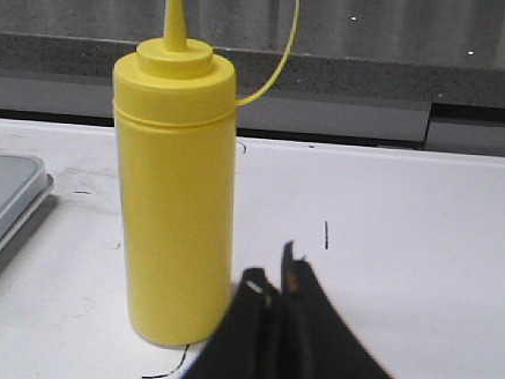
Reading the photo left to right like a line of English text, do you come to the bottle @ (175, 103) before or after the photo's centre? Answer: before
Relative to the bottle @ (175, 103), does the gripper go toward or away from it when sliding slightly left in the camera's view? Answer: toward
